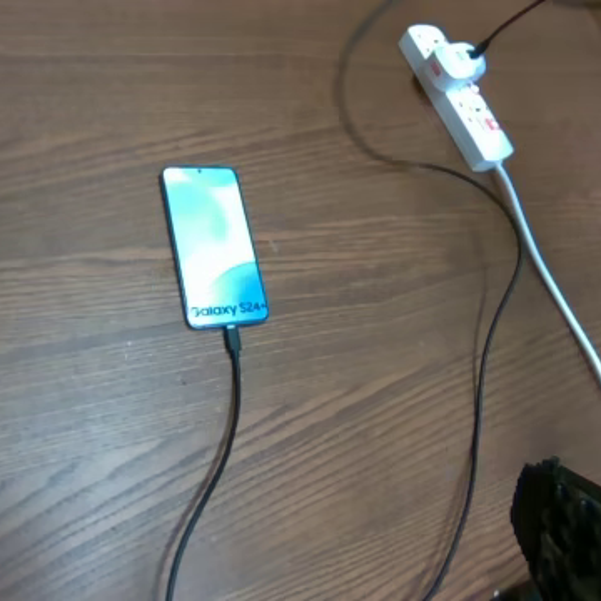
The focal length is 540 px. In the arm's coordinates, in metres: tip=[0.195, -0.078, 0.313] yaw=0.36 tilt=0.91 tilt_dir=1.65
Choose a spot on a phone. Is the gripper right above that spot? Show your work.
Phone: at (222, 291)
Going straight down, the gripper lands at: (69, 522)
Gap right in the image ≈ 0.106 m
Gap up in the image ≈ 0.190 m
Image right, in the arm's axes = (cos(yaw), sin(yaw)) = (cos(0.36), sin(0.36)) = (0.936, 0.352)
Image up, in the arm's axes = (-sin(yaw), cos(yaw)) = (-0.352, 0.936)
Move = gap right × image right + gap up × image up = 0.106 × (0.936, 0.352) + 0.190 × (-0.352, 0.936) = (0.032, 0.215) m
New position = tip + move = (0.195, -0.078) + (0.032, 0.215) = (0.227, 0.137) m
Length of the move = √(0.032² + 0.215²) = 0.217 m
Lined up (within 0.02 m)? 0.217 ≥ 0.02, so no
